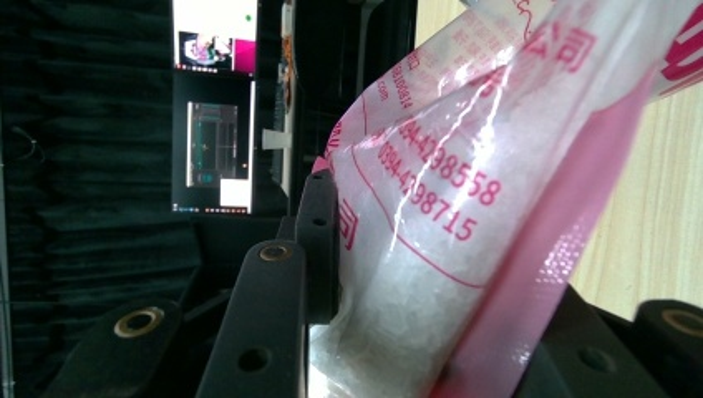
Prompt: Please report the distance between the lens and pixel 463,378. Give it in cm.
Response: The camera is 6.4 cm from pixel 463,378.

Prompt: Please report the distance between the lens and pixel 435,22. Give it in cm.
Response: The camera is 48.8 cm from pixel 435,22.

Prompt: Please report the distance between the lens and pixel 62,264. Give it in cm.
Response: The camera is 178.9 cm from pixel 62,264.

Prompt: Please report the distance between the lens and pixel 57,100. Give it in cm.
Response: The camera is 169.0 cm from pixel 57,100.

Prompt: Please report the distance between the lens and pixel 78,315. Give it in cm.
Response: The camera is 183.3 cm from pixel 78,315.

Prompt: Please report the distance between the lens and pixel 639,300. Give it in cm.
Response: The camera is 22.1 cm from pixel 639,300.

